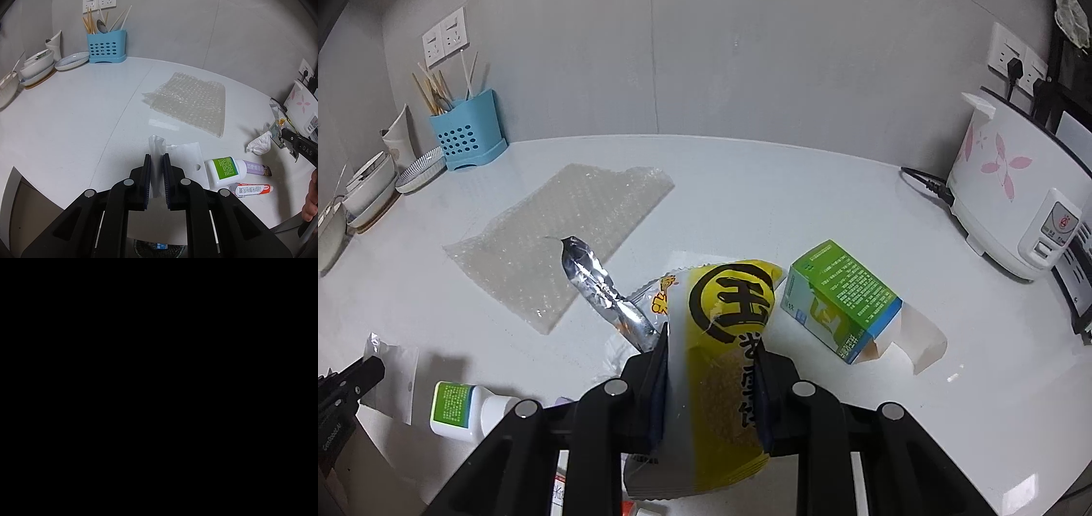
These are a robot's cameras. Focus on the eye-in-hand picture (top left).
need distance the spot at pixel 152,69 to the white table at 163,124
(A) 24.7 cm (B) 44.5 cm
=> A
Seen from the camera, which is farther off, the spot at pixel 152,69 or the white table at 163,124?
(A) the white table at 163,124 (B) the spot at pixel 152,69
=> B
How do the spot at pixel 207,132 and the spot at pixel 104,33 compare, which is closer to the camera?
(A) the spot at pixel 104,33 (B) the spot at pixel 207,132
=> B
